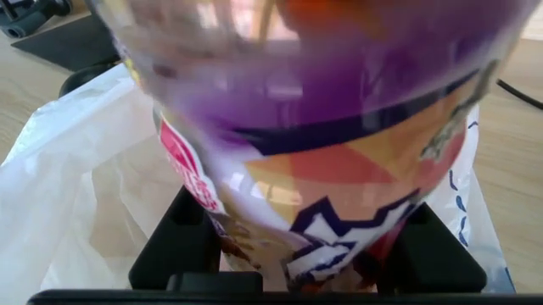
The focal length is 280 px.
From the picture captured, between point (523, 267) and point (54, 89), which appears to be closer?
point (523, 267)

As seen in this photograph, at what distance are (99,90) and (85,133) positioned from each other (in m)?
0.031

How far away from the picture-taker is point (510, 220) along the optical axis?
173 mm

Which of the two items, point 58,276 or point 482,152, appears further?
point 482,152

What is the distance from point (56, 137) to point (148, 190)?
0.230 ft

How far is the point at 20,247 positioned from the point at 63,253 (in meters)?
0.019

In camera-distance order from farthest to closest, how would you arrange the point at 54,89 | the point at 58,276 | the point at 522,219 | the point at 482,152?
the point at 54,89 > the point at 482,152 > the point at 522,219 > the point at 58,276

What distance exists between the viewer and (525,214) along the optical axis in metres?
0.175

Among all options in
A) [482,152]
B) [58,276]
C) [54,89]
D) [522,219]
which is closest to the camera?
[58,276]

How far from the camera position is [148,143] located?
0.658ft

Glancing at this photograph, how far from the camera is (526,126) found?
23.4 centimetres

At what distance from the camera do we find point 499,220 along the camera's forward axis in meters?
0.173

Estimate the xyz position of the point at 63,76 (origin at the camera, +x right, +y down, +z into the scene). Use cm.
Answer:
(-28.4, -10.9, 38.1)

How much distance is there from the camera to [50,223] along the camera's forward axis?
153mm

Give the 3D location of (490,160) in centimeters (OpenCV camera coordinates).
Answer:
(17.3, 0.5, 20.9)

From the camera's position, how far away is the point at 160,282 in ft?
0.213

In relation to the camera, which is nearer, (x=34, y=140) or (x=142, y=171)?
(x=34, y=140)

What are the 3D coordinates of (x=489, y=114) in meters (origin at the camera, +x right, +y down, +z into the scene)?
(0.206, -0.037, 0.249)

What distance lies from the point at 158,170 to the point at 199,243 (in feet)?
0.492

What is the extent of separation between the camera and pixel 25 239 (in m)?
0.140

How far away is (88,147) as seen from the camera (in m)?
0.162

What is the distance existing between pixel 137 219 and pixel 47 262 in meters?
0.052

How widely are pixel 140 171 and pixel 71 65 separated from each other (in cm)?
29.5
